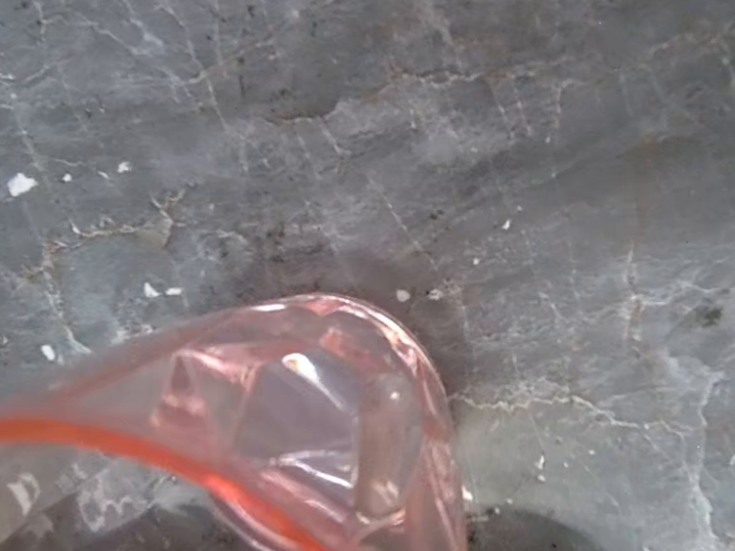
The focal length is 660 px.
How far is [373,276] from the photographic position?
0.505ft

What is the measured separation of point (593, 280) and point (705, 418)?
40mm

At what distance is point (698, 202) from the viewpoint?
0.133 meters

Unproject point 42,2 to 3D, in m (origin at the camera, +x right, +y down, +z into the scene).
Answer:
(-0.070, -0.057, 0.159)

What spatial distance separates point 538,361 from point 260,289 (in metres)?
0.067

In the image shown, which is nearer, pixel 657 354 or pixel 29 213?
pixel 657 354

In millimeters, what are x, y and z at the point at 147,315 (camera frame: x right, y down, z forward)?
(-51, 9, 169)

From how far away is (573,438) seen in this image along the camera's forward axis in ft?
0.494

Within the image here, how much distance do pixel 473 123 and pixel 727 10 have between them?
0.057 metres

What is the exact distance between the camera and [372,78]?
144 millimetres

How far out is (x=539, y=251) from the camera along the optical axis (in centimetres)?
14.4

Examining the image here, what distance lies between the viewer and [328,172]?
0.496ft

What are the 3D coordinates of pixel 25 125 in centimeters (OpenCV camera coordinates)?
(-7.6, -3.3, 16.6)

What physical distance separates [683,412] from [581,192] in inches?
2.12

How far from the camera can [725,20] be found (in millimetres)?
124

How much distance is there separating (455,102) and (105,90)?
0.260ft

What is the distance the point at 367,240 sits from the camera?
152 millimetres

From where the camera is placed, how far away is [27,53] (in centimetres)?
16.2

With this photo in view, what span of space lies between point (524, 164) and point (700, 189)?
0.038 meters

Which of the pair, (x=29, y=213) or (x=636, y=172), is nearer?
(x=636, y=172)

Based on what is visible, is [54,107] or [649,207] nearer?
[649,207]
